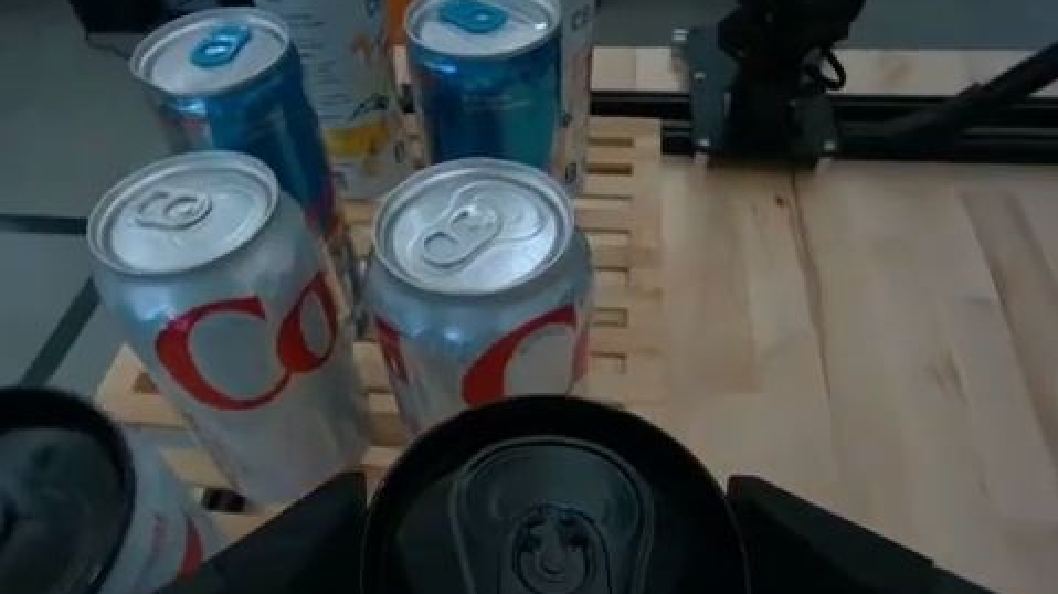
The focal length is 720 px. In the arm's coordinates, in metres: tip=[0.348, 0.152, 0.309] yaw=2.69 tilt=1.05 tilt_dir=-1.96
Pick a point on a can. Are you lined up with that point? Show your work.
Can: pixel (557, 584)
Going straight down, the gripper lands at: (565, 516)
Offset right in the picture ≈ -0.001 m
Offset up in the picture ≈ -0.013 m
Picture right, in the arm's axes = (cos(yaw), sin(yaw)) = (cos(2.69), sin(2.69)) = (-0.900, 0.436)
Picture up, in the arm's axes = (-sin(yaw), cos(yaw)) = (-0.436, -0.900)
Move = offset right * picture right + offset up * picture up = -0.001 * (-0.900, 0.436) + (-0.013) * (-0.436, -0.900) = (0.007, 0.011) m
Goal = tip + move = (0.348, 0.152) + (0.007, 0.011) = (0.355, 0.163) m
Length of the move = sqrt(0.007^2 + 0.011^2) = 0.013 m
Lined up (within 0.02 m)? 0.013 < 0.02, so yes
